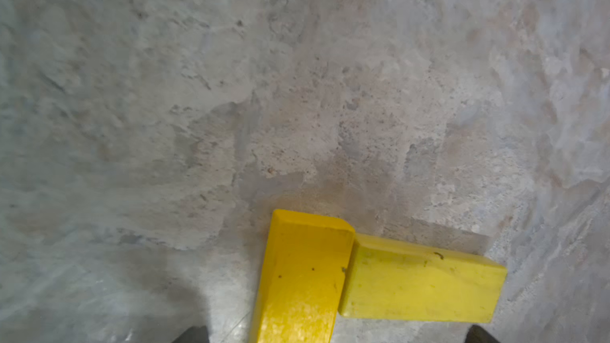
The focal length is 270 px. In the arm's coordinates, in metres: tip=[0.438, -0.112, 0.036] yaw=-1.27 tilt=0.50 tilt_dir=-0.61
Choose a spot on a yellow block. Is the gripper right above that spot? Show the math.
Yellow block: pixel (310, 242)
Spot straight below the gripper: (327, 321)
Offset right in the image ~ -0.007 m
Offset up in the image ~ 0.031 m
Image right, in the arm's axes = (cos(yaw), sin(yaw)) = (cos(-1.27), sin(-1.27)) = (0.296, -0.955)
Image up, in the arm's axes = (-sin(yaw), cos(yaw)) = (0.955, 0.296)
Move = offset right * image right + offset up * image up = -0.007 * (0.296, -0.955) + 0.031 * (0.955, 0.296) = (0.028, 0.016) m
New position = tip + move = (0.438, -0.112) + (0.028, 0.016) = (0.466, -0.096) m
Length of the move = sqrt(0.028**2 + 0.016**2) = 0.032 m
Lined up (within 0.02 m)? 0.032 >= 0.02, so no
